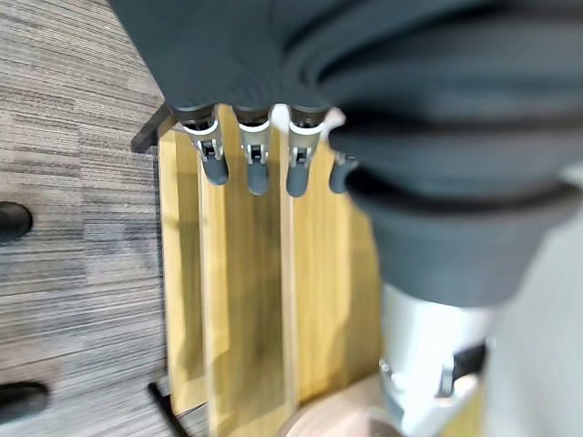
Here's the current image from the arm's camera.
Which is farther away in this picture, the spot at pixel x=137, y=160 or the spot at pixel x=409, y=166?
The spot at pixel x=137, y=160.
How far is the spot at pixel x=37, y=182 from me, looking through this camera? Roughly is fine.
0.47 m.
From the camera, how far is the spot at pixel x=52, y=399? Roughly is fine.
0.49 m.
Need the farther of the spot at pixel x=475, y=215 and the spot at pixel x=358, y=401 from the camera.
The spot at pixel x=358, y=401.
